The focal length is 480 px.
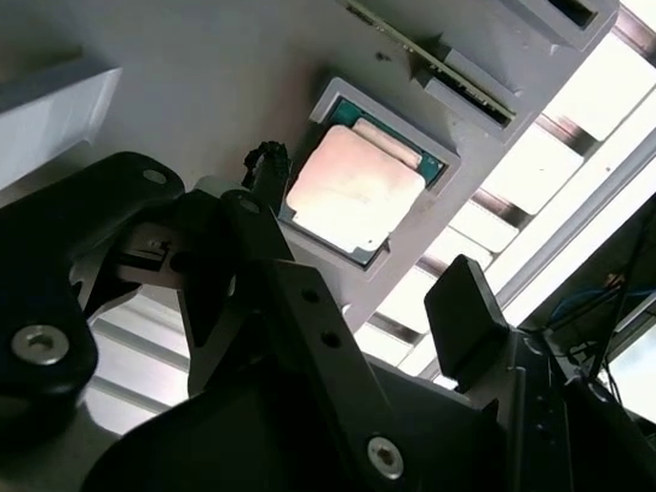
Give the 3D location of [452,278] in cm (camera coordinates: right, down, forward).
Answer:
(4.0, 1.0, 15.3)

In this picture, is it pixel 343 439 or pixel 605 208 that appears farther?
pixel 605 208

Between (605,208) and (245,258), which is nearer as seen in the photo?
(245,258)

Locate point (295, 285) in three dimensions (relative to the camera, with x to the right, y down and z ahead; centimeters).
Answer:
(-0.6, 0.8, 9.1)

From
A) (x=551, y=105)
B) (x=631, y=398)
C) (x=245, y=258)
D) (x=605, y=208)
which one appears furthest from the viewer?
(x=631, y=398)

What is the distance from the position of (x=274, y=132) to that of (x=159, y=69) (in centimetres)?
4.7

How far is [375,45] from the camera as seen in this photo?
17.1 cm

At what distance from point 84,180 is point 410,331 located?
0.185 m

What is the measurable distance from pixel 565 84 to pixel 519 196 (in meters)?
0.049

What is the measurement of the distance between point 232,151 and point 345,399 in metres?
0.142

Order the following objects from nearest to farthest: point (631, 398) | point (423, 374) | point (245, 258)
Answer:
point (245, 258), point (423, 374), point (631, 398)

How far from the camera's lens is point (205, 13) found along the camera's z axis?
16.8cm

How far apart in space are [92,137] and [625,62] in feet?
0.678

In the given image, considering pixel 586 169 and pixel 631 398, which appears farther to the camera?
pixel 631 398

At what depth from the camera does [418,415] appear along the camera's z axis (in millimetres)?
84

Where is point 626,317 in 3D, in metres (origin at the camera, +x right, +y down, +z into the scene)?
(0.635, 0.152, 1.000)

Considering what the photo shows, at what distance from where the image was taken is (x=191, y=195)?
11.5cm

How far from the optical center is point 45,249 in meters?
0.077

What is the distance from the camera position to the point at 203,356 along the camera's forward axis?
4.18 inches

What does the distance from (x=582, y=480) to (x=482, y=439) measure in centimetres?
3.0

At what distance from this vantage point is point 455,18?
166 mm

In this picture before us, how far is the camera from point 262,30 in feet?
0.560

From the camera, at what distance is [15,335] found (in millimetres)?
62
